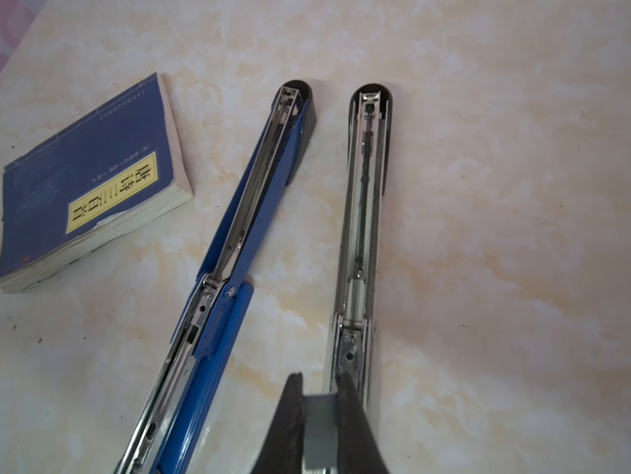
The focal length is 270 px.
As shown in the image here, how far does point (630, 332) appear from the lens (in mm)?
137

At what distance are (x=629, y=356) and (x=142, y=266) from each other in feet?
1.033

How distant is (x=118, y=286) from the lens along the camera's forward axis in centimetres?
21.7

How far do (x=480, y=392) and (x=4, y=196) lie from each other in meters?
0.423

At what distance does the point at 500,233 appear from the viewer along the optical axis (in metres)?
0.162

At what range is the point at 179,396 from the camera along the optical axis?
162 mm

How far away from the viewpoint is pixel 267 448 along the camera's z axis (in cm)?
6.3

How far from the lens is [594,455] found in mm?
130

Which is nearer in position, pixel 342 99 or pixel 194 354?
pixel 194 354

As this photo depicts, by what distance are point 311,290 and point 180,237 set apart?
0.380ft

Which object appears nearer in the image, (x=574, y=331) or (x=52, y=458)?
(x=574, y=331)

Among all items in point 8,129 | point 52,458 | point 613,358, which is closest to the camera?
point 613,358

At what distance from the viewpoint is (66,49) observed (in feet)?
1.005

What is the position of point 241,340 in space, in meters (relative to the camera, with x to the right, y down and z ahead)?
(-0.051, 0.067, 0.184)

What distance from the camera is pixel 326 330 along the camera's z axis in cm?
17.2

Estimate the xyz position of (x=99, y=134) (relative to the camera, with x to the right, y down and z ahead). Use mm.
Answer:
(-198, -88, 245)

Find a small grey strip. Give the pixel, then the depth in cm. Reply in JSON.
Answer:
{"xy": [320, 414], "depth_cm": 7.6}

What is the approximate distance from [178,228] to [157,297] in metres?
0.052
